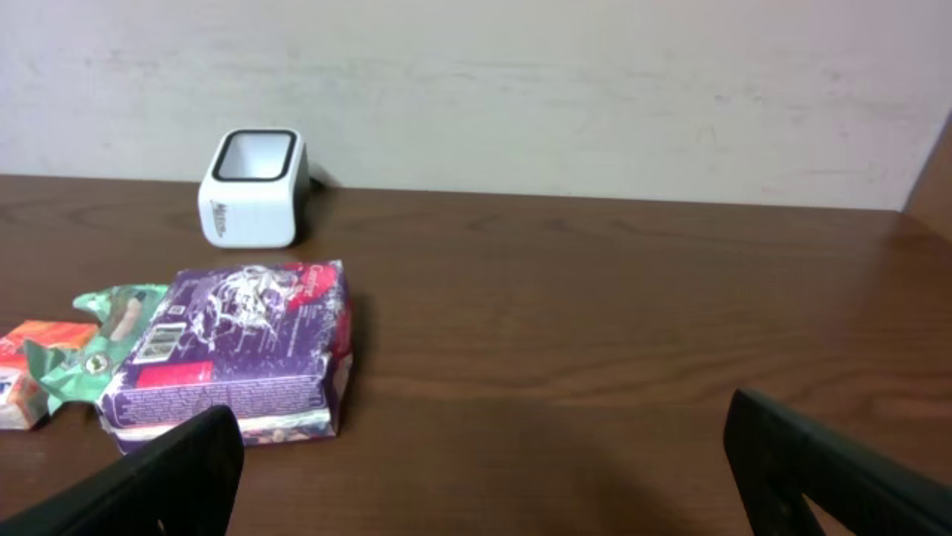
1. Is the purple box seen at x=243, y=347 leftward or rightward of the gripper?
Left for the purple box seen at x=243, y=347.
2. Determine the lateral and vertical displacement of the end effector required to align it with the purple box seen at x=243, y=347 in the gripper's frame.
Move the gripper 12.9 cm to the left and 8.2 cm down.
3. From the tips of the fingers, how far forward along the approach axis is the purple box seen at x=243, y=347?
The purple box seen at x=243, y=347 is 15.3 cm ahead.
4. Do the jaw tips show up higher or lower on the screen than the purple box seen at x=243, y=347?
The jaw tips are lower in the 2D image.
